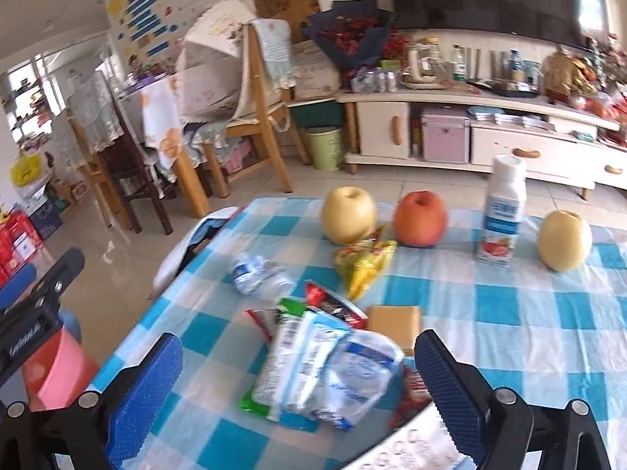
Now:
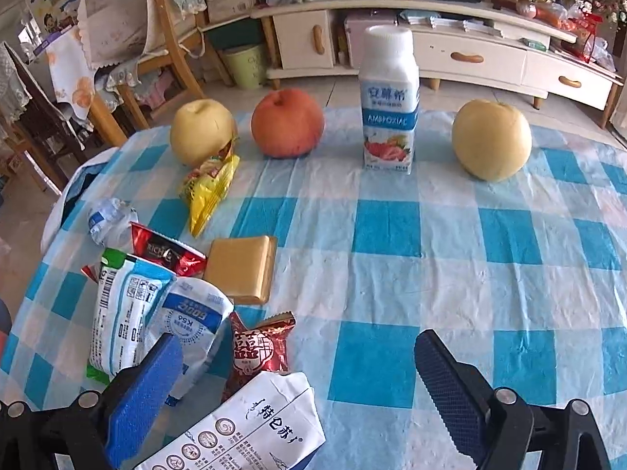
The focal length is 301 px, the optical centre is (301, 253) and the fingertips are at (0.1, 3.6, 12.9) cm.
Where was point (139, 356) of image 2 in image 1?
[321, 390]
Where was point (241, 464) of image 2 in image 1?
[421, 466]
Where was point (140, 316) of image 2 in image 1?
[325, 357]
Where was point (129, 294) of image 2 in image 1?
[315, 338]
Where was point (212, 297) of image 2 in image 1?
[387, 347]
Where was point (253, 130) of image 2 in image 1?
[395, 221]
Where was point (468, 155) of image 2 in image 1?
[548, 253]
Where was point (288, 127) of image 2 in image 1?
[427, 223]
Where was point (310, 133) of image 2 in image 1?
[439, 229]
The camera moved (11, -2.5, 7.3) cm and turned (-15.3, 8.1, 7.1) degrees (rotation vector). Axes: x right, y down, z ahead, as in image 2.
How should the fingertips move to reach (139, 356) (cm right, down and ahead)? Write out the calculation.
Match in image 1: (321, 390)
Lens distortion: too large to triangulate
Depth by eye ~ 19.0 cm
Right of the camera ~ -12.0 cm
Down from the camera ~ 7.7 cm
Offset = (right, down, depth) - fingertips = (-12.0, 7.7, 19.0) - (0.1, 3.6, 12.9) = (-12.1, 4.1, 6.1) cm
Between the fingers? no
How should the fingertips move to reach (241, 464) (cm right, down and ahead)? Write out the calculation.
Match in image 1: (421, 466)
Lens distortion: too large to triangulate
Depth by eye ~ 13.5 cm
Right of the camera ~ -3.4 cm
Down from the camera ~ 11.9 cm
Offset = (right, down, depth) - fingertips = (-3.4, 11.9, 13.5) - (0.1, 3.6, 12.9) = (-3.5, 8.3, 0.6) cm
Between the fingers? no
